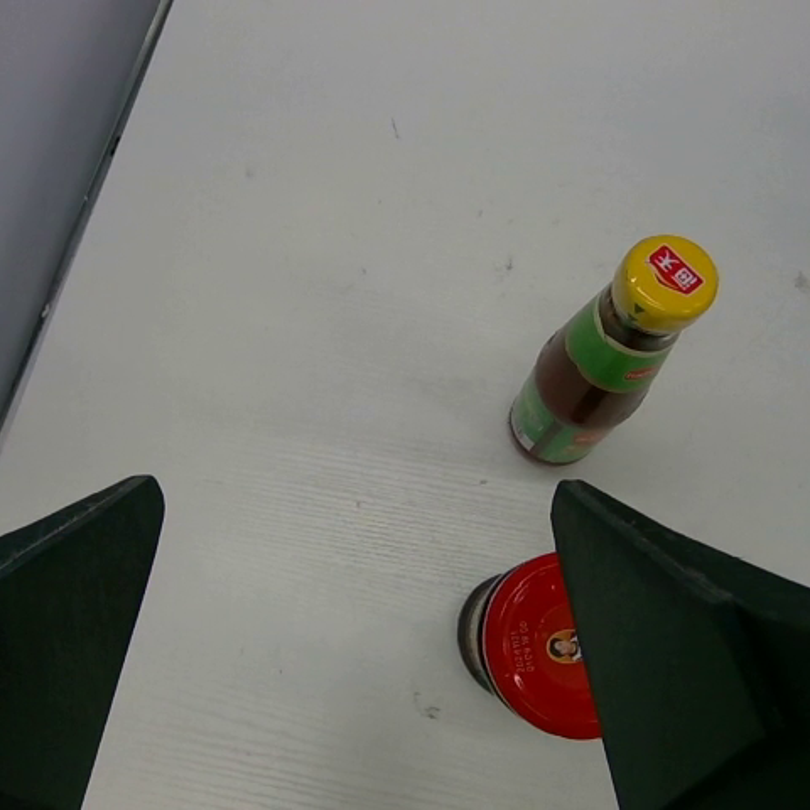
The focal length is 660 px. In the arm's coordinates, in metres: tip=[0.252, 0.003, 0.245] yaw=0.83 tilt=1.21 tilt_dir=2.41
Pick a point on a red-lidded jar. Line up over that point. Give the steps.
Red-lidded jar: pixel (520, 650)
Spot straight below the gripper: (376, 580)
Offset right in the image ≈ 0.054 m
Offset up in the image ≈ -0.035 m
Image right, in the arm's axes = (cos(yaw), sin(yaw)) = (cos(0.83), sin(0.83)) = (0.675, 0.738)
Image up, in the arm's axes = (-sin(yaw), cos(yaw)) = (-0.738, 0.675)
Move = offset right × image right + offset up × image up = 0.054 × (0.675, 0.738) + (-0.035) × (-0.738, 0.675) = (0.062, 0.016) m
Target = tip + move = (0.252, 0.003) + (0.062, 0.016) = (0.314, 0.019) m
Distance to move = √(0.062² + 0.016²) = 0.064 m
Lined up before the move (within 0.02 m)? 0.064 ≥ 0.02, so no
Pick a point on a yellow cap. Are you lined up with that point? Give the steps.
Yellow cap: pixel (667, 277)
Spot straight below the gripper: (376, 580)
Offset right in the image ≈ 0.098 m
Offset up in the image ≈ 0.081 m
Image right, in the arm's axes = (cos(yaw), sin(yaw)) = (cos(0.83), sin(0.83)) = (0.675, 0.738)
Image up, in the arm's axes = (-sin(yaw), cos(yaw)) = (-0.738, 0.675)
Move = offset right × image right + offset up × image up = 0.098 × (0.675, 0.738) + 0.081 × (-0.738, 0.675) = (0.006, 0.127) m
Target = tip + move = (0.252, 0.003) + (0.006, 0.127) = (0.258, 0.130) m
Distance to move = √(0.006² + 0.127²) = 0.127 m
Lined up (within 0.02 m)? 0.127 ≥ 0.02, so no
